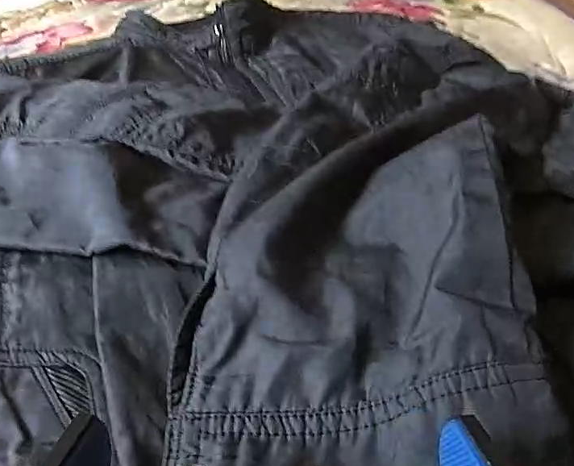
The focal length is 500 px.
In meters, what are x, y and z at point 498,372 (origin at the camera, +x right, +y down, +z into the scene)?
(0.069, 0.043, 0.145)

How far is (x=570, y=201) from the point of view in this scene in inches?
10.35

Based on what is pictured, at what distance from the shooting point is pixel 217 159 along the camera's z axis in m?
0.286

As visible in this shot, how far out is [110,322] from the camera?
191 millimetres

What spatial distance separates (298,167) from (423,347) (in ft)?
0.435

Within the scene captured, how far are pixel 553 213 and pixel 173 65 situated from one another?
32.3 cm

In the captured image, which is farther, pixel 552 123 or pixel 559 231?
pixel 552 123

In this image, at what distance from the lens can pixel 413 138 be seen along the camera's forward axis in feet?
0.854

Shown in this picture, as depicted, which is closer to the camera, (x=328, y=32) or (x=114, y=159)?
(x=114, y=159)

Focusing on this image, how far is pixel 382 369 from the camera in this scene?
0.163 metres

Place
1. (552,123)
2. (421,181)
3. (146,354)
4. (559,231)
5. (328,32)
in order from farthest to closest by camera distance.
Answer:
(328,32)
(552,123)
(559,231)
(421,181)
(146,354)

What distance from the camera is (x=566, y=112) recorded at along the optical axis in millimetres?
351

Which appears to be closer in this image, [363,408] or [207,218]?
[363,408]

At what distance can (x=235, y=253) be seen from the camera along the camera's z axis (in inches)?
7.76

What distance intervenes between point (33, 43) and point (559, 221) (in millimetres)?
604

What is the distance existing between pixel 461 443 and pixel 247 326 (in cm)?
10.1

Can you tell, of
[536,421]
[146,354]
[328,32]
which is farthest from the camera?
[328,32]

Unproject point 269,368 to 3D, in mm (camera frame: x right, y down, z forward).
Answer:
(-6, 48, 171)

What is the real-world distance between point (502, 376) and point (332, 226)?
0.098m

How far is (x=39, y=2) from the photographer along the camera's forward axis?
76.2 centimetres

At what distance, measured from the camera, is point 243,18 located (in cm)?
45.9

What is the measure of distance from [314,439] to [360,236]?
90 millimetres

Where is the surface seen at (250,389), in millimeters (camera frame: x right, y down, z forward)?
(-13, 54, 164)
